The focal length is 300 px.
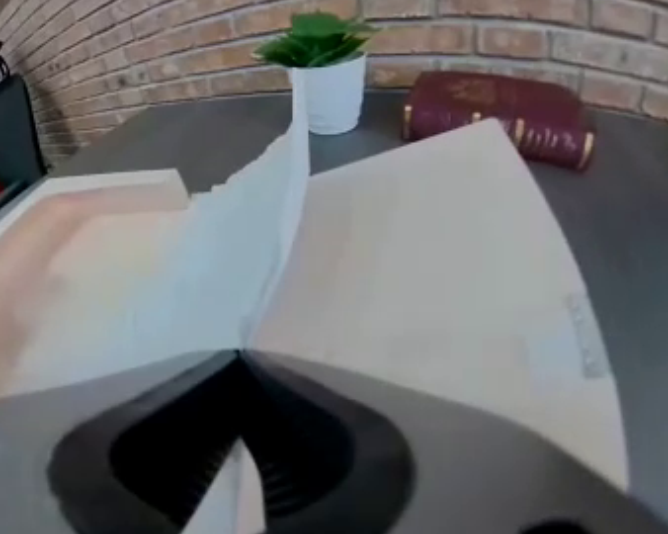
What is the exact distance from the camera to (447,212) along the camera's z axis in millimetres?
190

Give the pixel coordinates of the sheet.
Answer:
[222,228]

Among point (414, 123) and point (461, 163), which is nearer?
point (461, 163)

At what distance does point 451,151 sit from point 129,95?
89.2cm

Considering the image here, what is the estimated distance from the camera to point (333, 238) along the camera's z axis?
0.21 m

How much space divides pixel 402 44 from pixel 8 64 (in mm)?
1629

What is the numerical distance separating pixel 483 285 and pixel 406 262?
0.145 ft

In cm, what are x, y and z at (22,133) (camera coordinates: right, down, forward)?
(-115.5, -47.1, 65.7)

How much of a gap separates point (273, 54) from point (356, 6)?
0.681 feet

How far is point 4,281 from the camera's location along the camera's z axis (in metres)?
0.20

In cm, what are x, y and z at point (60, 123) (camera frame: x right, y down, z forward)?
(-113.7, -58.3, 82.0)

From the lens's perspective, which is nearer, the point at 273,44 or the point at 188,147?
the point at 273,44

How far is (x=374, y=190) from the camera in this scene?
226 mm

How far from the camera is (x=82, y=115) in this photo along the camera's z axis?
751 millimetres

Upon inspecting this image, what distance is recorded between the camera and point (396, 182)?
0.22m

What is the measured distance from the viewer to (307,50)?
308 millimetres

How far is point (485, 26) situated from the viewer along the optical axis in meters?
0.38

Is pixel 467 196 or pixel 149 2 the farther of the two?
pixel 149 2

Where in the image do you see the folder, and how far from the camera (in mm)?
(437, 260), 174 mm
